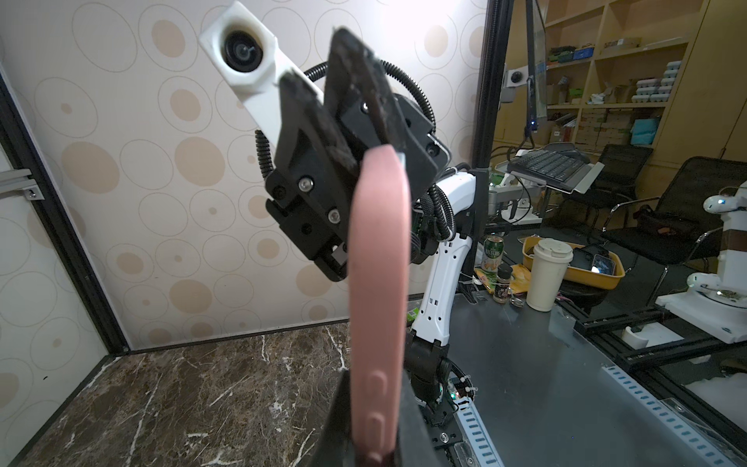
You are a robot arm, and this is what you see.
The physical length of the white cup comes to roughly eight inches.
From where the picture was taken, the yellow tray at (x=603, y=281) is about forty inches away.
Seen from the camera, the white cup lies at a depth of twenty-eight inches.
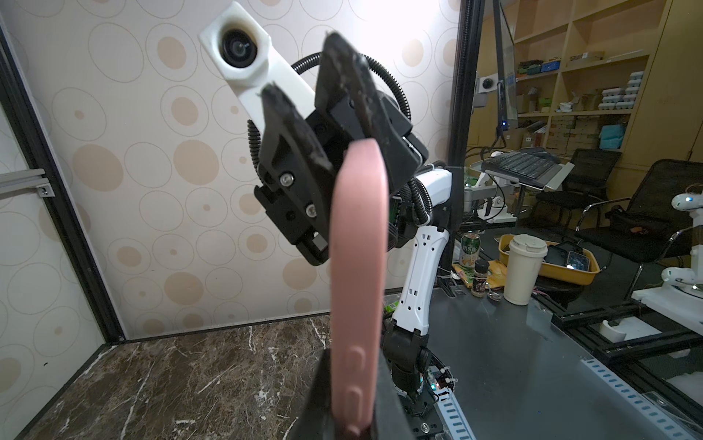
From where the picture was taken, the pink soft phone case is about two inches away.
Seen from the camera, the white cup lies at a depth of twenty-seven inches.
